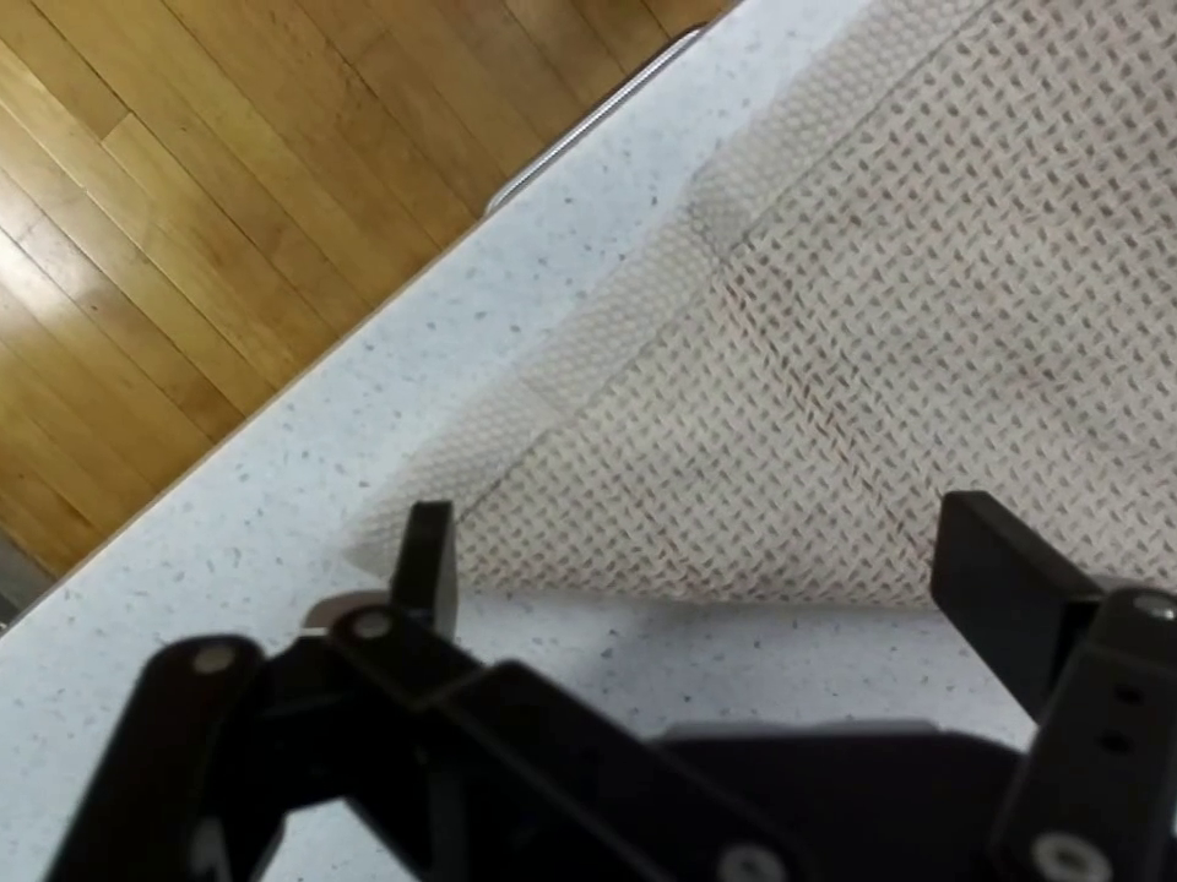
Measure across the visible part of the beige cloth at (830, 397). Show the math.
Physical span ~ 12.8 cm
Edges: (830, 50), (830, 600)
Span in pixels = 600 - 50 = 550 px
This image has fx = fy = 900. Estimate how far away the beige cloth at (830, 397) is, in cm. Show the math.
Distance from the camera = focal length * physical span / span in pixels = 900 * 12.8 / 550 = 20.9 cm
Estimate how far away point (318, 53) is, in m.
1.004
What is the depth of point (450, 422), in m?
0.221
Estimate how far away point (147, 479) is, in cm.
122.8
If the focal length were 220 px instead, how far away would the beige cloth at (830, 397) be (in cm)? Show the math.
Distance from the camera = focal length * physical span / span in pixels = 220 * 12.8 / 550 = 5.1 cm
